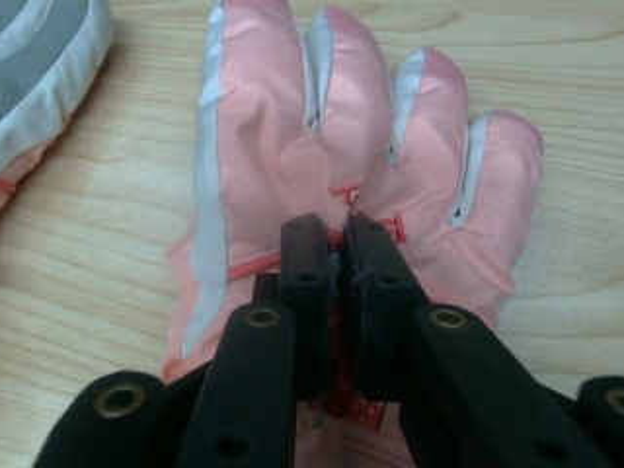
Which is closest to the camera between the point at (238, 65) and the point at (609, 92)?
The point at (238, 65) is nearer.

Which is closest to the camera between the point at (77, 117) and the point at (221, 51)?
The point at (221, 51) is nearer.

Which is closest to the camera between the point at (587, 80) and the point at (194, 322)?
The point at (194, 322) is nearer.

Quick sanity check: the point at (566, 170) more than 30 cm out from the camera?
No

